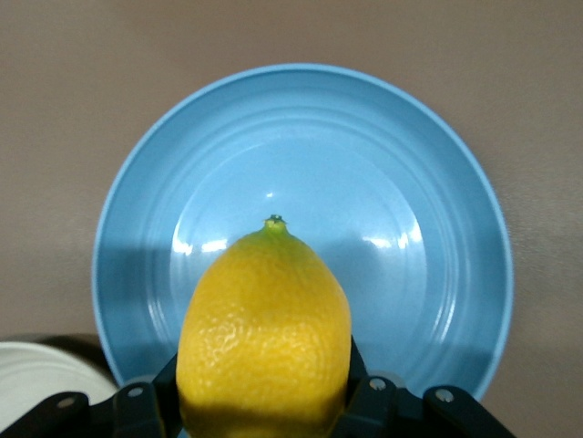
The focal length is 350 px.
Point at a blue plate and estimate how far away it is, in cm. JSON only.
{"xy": [324, 146], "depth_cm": 18.3}
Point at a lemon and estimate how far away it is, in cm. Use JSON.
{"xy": [261, 365], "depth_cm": 10.1}
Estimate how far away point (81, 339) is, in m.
0.206
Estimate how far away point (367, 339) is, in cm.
17.3
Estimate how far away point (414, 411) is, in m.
0.106
